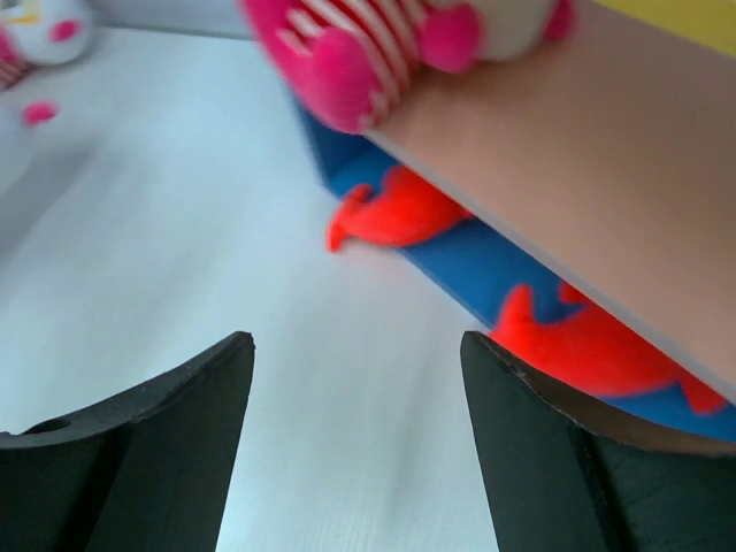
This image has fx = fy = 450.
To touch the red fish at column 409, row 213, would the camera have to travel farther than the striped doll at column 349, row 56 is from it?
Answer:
yes
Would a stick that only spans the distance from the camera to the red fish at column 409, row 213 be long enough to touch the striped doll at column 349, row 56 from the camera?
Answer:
yes
